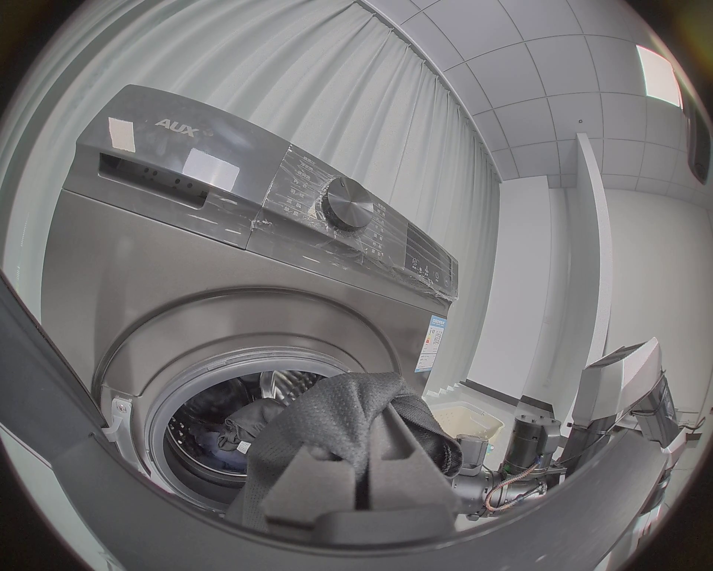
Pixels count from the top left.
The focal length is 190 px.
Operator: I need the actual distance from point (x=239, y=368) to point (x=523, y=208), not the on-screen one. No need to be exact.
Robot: about 125 inches
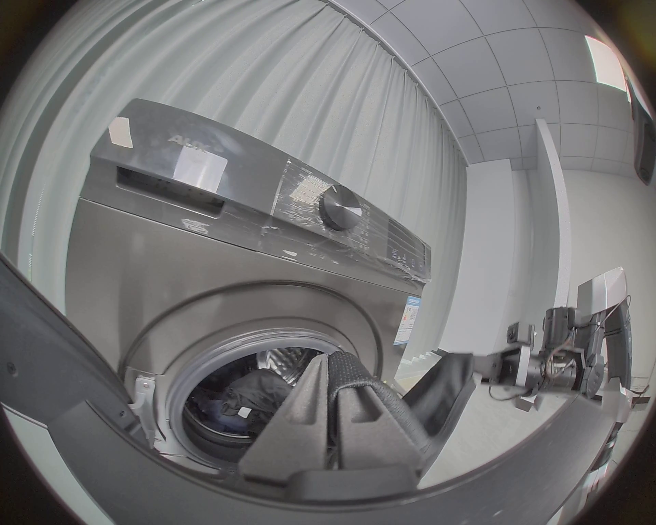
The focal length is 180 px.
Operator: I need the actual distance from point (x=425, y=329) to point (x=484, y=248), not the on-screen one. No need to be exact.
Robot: about 54 inches
